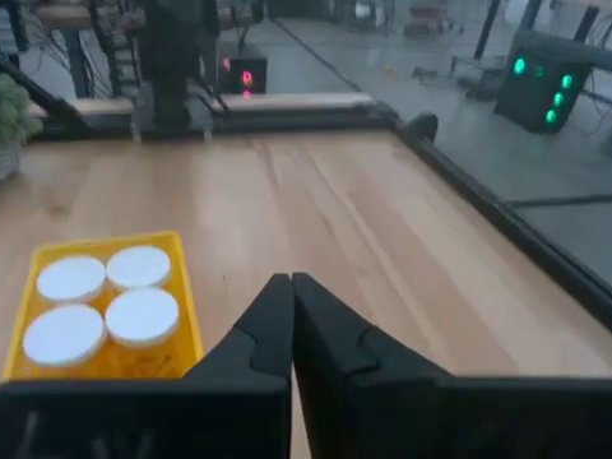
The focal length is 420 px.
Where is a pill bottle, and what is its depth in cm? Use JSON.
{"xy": [142, 318], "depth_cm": 25.4}
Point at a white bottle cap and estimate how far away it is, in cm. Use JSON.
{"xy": [139, 267], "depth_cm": 29.3}
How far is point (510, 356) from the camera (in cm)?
31.9
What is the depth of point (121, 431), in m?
0.034
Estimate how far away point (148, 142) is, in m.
0.619
